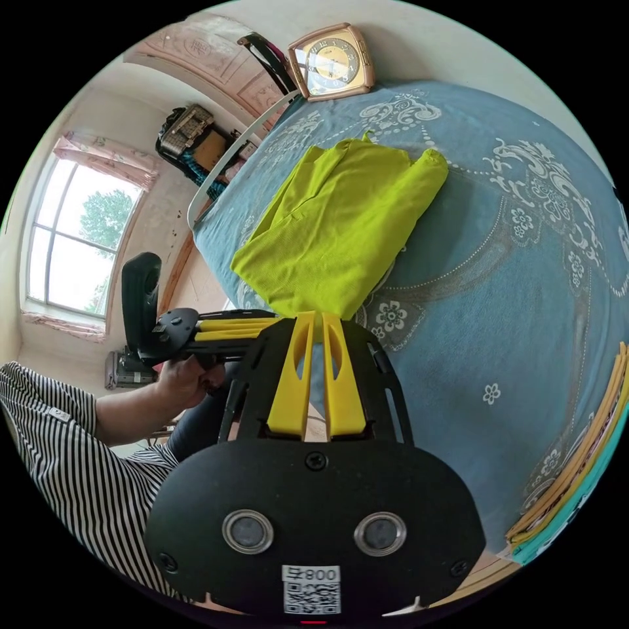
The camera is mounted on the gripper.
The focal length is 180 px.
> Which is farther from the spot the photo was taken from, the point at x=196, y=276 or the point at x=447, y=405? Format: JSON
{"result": "point at x=196, y=276"}
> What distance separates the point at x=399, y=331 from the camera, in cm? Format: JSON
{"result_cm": 23.2}
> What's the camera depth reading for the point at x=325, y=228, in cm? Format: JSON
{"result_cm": 29.0}
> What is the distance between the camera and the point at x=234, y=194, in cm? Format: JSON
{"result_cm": 60.1}
